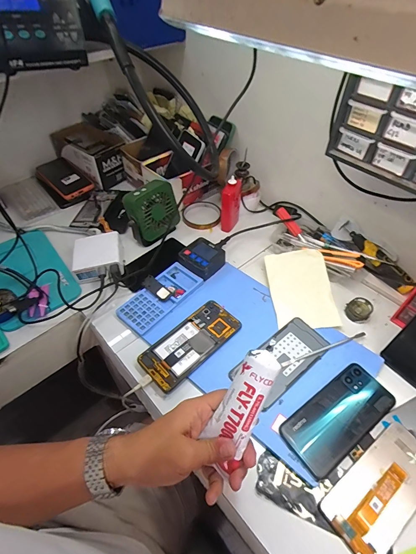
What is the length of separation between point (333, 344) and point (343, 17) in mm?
416

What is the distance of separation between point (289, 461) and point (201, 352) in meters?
0.181

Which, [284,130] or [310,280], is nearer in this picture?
[310,280]

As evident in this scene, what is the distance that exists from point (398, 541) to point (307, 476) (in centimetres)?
10.7

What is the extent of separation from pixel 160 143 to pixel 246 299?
0.426m

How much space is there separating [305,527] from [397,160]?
44.7 cm

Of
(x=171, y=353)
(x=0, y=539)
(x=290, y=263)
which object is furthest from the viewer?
(x=290, y=263)

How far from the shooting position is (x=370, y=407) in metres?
0.421

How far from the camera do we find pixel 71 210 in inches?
28.41

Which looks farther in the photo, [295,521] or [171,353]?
[171,353]

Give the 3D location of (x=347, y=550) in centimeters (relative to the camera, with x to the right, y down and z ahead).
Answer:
(15.1, 29.5, 33.3)

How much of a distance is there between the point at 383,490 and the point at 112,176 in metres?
0.772

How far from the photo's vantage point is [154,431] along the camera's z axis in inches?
12.66

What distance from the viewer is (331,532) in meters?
0.344

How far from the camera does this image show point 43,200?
0.706 metres

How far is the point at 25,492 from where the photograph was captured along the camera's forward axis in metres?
0.319

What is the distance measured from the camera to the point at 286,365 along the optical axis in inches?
18.15

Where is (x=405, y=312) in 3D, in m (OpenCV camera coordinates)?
(0.325, 0.059, 0.508)

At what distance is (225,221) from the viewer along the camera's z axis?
65.4 centimetres

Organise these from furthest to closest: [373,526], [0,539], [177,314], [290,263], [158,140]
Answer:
[158,140] > [290,263] > [177,314] > [373,526] > [0,539]

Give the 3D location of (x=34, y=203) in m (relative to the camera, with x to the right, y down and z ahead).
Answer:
(-0.398, -0.170, 0.709)

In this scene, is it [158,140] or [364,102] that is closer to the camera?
[364,102]

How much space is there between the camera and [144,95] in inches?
19.37
